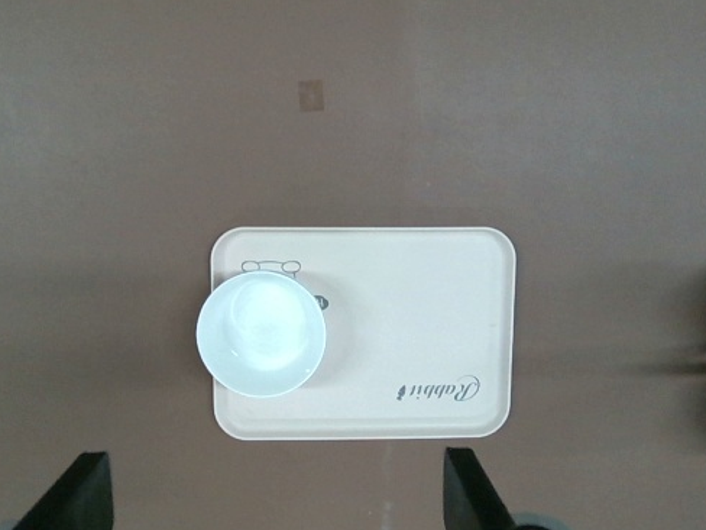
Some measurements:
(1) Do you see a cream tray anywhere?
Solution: yes
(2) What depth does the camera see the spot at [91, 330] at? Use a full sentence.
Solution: The spot at [91, 330] has a depth from the camera of 55.7cm.
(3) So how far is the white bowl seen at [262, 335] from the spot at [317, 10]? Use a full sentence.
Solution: The actual distance between the white bowl seen at [262, 335] and the spot at [317, 10] is close to 32.1cm.
